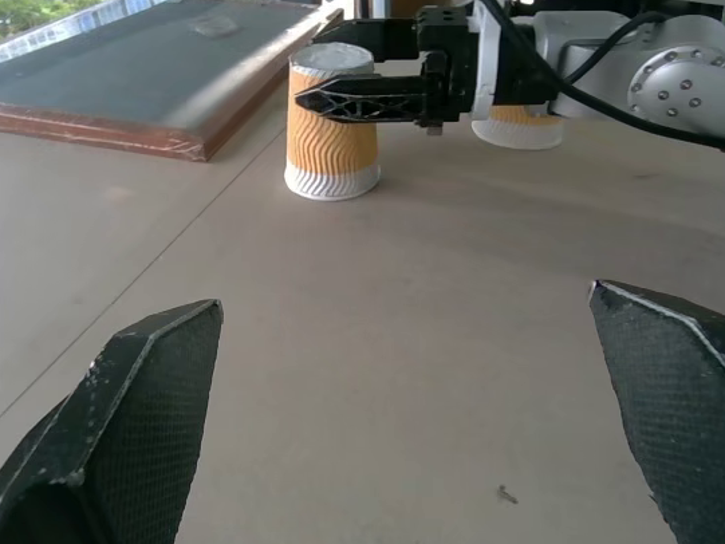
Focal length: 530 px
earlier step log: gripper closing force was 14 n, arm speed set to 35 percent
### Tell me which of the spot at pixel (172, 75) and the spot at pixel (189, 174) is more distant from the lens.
spot at pixel (172, 75)

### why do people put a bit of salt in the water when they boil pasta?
it seasons the pasta as it cooks so it tastes less bland.

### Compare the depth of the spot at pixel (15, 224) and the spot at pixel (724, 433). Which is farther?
spot at pixel (15, 224)

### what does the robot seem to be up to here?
it looks like a robot arm is gripping or moving an upside-down paper cup.

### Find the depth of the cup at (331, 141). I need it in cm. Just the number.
34.7

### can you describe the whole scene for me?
a pale, mostly bare surface stretches across the view, with the dark jaws of a gripper at the lower left and right. near the top, another robot arm with a black gripper is at an upside-down orange and white ribbed cup, and a similar one sits behind the arm. a dark panel with a reddish-brown frame lies in the top left, with some greenery beyond it.

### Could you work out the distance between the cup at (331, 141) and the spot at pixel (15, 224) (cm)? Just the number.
21.2

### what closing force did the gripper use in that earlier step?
the gripper's closing force was 14 n.

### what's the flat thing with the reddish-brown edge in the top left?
a dark panel with a reddish-brown frame

